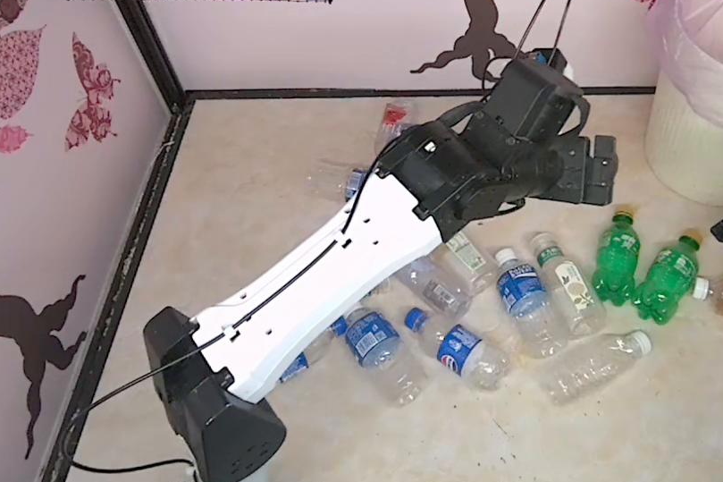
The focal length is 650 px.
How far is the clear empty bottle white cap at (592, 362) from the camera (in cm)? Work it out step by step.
Physical size ≈ 17.4 cm
Opposite edges: (538, 394), (645, 331)
Apparent size = √((645 - 538)² + (394 - 331)²) = 124 px
Distance = focal length · physical size / apparent size = 650 · 17.4 / 124 = 91.2 cm
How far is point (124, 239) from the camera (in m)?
1.08
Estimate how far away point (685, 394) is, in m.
0.88
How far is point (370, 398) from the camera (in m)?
0.86
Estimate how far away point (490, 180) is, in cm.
49.8
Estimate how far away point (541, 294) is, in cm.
92.3
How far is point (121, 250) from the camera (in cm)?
107.2
